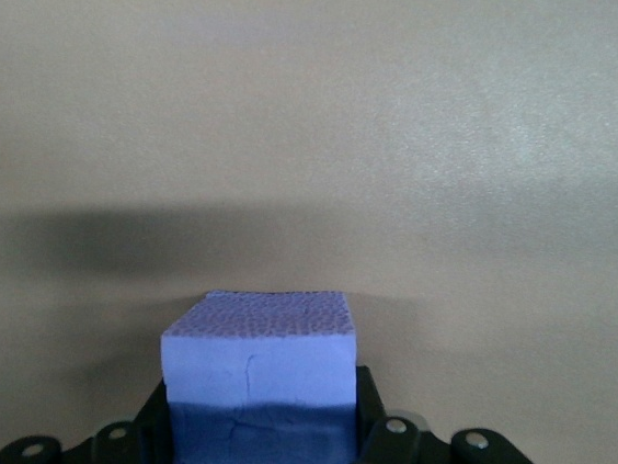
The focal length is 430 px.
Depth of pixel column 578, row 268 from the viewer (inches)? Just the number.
7.0
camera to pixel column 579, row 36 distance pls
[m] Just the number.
0.168
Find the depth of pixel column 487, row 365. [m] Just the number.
0.183
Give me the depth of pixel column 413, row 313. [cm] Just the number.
18.2
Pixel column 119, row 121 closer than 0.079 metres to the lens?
No.
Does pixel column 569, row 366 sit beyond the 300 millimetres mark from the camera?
No.
